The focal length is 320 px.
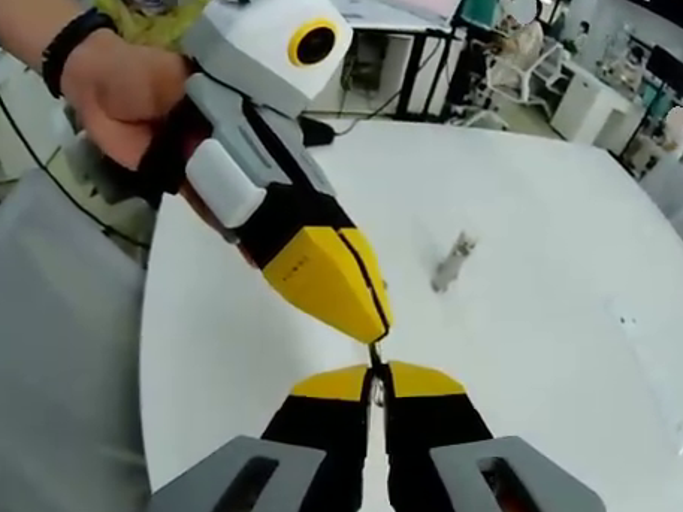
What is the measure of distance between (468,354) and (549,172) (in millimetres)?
479

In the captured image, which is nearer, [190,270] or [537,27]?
[190,270]

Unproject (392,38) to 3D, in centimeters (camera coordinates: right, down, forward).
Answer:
(32.4, -149.8, 178.7)

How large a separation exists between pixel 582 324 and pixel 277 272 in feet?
1.28

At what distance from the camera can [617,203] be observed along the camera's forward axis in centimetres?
52.7

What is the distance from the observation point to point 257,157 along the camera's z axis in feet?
0.36

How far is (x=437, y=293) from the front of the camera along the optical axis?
323 mm

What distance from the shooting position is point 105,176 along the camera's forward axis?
754 mm

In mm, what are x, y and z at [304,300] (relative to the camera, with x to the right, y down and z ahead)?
(-14, 17, 119)

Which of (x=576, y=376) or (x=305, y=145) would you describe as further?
(x=305, y=145)

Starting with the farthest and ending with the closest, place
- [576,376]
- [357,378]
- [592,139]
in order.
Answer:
[592,139] > [576,376] > [357,378]

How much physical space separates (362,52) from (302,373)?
8.784 feet

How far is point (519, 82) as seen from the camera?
1765 mm

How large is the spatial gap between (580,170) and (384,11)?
59.9 centimetres

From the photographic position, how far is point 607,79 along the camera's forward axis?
2692 mm

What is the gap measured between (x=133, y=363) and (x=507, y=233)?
47.6 centimetres

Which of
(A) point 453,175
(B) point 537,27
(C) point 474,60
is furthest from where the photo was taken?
(C) point 474,60

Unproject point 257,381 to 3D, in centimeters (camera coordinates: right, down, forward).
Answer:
(-7.1, 10.6, 24.5)

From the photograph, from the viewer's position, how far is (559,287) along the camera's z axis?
34.8 cm

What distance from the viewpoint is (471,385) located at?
0.26 metres

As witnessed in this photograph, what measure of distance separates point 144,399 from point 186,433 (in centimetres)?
4.8

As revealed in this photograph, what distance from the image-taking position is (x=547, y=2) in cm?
292.7

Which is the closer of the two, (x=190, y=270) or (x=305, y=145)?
(x=190, y=270)
